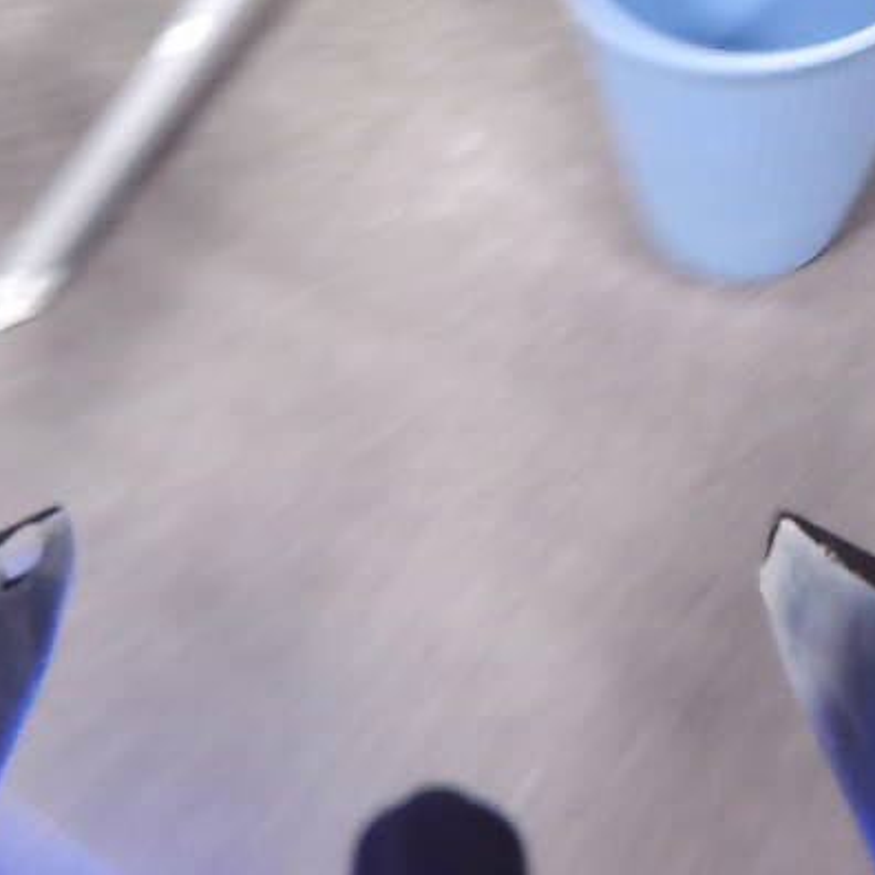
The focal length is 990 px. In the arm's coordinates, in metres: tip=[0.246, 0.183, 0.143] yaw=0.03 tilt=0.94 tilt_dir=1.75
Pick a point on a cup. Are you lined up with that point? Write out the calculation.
Cup: at (758, 25)
Going straight down, the gripper lands at: (530, 730)
Offset right in the image ≈ 0.076 m
Offset up in the image ≈ 0.162 m
Image right, in the arm's axes = (cos(yaw), sin(yaw)) = (cos(0.03), sin(0.03)) = (1.000, 0.030)
Image up, in the arm's axes = (-sin(yaw), cos(yaw)) = (-0.030, 1.000)
Move = offset right × image right + offset up × image up = 0.076 × (1.000, 0.030) + 0.162 × (-0.030, 1.000) = (0.071, 0.164) m
Target = tip + move = (0.246, 0.183) + (0.071, 0.164) = (0.317, 0.347) m
Distance to move = √(0.071² + 0.164²) = 0.179 m
Lined up (within 0.02 m)? 0.179 ≥ 0.02, so no
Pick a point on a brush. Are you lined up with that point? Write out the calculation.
Brush: at (153, 89)
Going straight down, the gripper lands at: (530, 730)
Offset right in the image ≈ -0.126 m
Offset up in the image ≈ 0.227 m
Image right, in the arm's axes = (cos(yaw), sin(yaw)) = (cos(0.03), sin(0.03)) = (1.000, 0.030)
Image up, in the arm's axes = (-sin(yaw), cos(yaw)) = (-0.030, 1.000)
Move = offset right × image right + offset up × image up = -0.126 × (1.000, 0.030) + 0.227 × (-0.030, 1.000) = (-0.133, 0.223) m
Target = tip + move = (0.246, 0.183) + (-0.133, 0.223) = (0.113, 0.406) m
Distance to move = √((-0.133)² + 0.223²) = 0.260 m
Lined up (within 0.02 m)? 0.260 ≥ 0.02, so no
